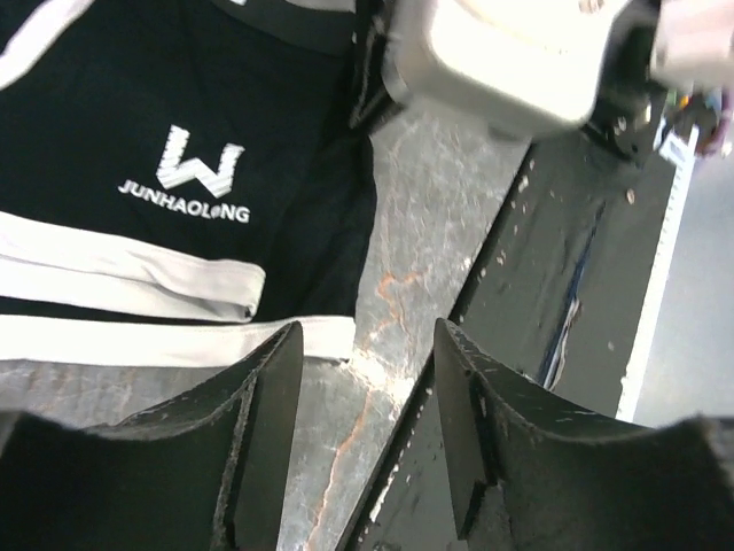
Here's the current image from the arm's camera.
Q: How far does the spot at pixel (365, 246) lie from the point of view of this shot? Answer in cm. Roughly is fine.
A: 23 centimetres
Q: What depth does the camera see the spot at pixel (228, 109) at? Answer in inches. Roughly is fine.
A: 9 inches
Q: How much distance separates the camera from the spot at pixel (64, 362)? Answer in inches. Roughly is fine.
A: 7 inches
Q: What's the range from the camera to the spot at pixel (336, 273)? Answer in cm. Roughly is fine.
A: 22 centimetres
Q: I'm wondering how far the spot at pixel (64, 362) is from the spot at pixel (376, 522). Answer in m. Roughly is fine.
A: 0.15 metres
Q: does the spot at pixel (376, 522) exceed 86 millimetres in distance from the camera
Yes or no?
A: Yes
